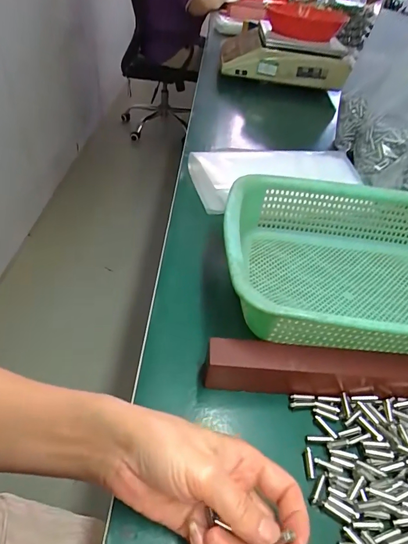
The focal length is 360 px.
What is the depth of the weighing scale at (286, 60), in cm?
101.0
